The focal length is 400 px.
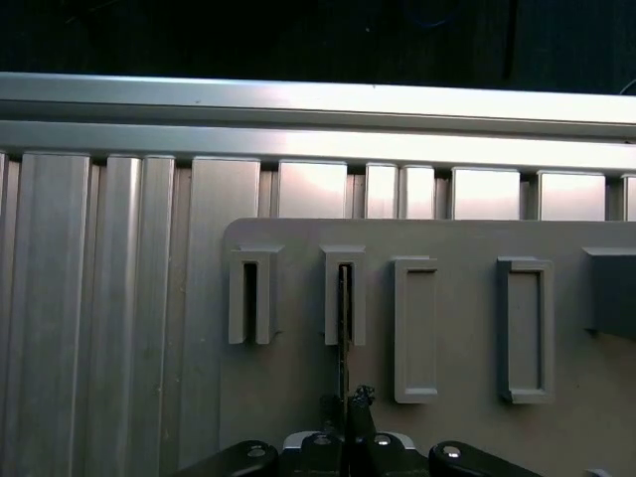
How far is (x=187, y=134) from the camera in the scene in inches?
6.99

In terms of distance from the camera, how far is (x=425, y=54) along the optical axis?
102.1 centimetres

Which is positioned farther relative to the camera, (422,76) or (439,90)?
(422,76)

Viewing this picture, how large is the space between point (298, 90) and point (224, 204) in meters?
0.061

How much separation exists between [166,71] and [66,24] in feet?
0.981

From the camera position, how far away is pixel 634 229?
0.567 ft

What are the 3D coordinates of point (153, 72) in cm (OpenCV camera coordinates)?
(-42.5, -44.8, 101.8)

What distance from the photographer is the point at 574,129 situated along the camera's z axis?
0.180 meters

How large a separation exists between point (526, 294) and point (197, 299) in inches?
5.51

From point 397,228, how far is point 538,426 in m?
0.105

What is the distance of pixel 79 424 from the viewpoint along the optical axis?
174 millimetres

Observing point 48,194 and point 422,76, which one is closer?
point 48,194

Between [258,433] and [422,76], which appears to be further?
[422,76]

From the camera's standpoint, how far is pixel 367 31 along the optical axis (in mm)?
1021

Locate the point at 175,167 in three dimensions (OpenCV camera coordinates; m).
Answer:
(-0.064, -0.035, 0.179)

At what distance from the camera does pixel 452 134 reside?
178 mm

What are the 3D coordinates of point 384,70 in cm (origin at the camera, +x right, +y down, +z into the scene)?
(17.5, -45.1, 101.8)

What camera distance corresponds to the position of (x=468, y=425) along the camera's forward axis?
6.62 inches

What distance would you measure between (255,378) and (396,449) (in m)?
0.079

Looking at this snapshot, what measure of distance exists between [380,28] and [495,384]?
1061 mm

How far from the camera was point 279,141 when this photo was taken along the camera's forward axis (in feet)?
0.582
